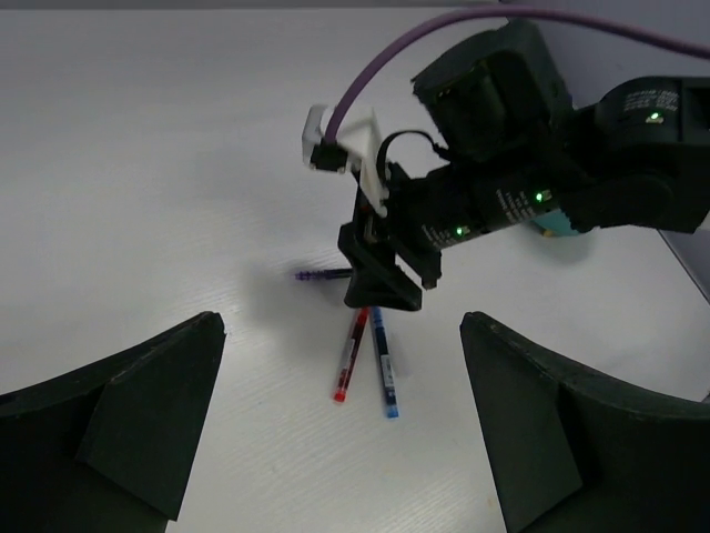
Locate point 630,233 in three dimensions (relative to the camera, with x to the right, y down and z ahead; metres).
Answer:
(0.410, -0.059, 0.648)

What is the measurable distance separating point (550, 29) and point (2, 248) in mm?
889

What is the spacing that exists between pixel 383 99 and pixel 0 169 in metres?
0.418

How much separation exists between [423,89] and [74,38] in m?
0.399

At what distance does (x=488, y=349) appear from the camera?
12.0cm

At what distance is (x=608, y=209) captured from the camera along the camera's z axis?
9.70 inches

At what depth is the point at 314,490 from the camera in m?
0.348

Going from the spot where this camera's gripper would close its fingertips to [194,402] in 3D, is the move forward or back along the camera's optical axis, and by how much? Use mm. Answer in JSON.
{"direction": "back", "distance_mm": 26}

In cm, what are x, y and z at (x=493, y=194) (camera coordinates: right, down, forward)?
(8.7, -5.0, 28.1)

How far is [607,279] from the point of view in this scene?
1.923 ft

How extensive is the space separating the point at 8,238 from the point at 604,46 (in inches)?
34.12

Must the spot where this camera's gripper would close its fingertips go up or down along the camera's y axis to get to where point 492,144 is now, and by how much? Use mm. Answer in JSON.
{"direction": "up", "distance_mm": 92}

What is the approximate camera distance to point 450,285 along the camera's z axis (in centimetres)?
48.3

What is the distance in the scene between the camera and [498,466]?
0.113 m

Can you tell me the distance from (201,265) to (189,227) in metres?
0.040

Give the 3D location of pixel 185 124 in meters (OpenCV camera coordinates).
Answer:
(-0.177, -0.152, 0.443)

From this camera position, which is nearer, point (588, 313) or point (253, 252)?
point (253, 252)

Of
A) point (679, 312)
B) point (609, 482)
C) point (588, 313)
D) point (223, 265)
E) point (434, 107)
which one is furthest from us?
point (679, 312)

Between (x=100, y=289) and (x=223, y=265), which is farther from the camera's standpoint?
(x=223, y=265)

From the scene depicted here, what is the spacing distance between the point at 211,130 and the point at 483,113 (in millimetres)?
311

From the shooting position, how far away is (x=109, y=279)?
0.355 meters

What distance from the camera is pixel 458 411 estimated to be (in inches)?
16.70

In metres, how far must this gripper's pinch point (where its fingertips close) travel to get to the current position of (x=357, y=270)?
0.192

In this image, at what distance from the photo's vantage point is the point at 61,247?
0.352 metres

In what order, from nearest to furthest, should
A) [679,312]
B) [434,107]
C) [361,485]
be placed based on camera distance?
[434,107] → [361,485] → [679,312]

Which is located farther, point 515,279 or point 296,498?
point 515,279

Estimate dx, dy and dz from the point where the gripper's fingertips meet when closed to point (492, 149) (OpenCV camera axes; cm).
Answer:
(8.6, -9.0, 11.1)
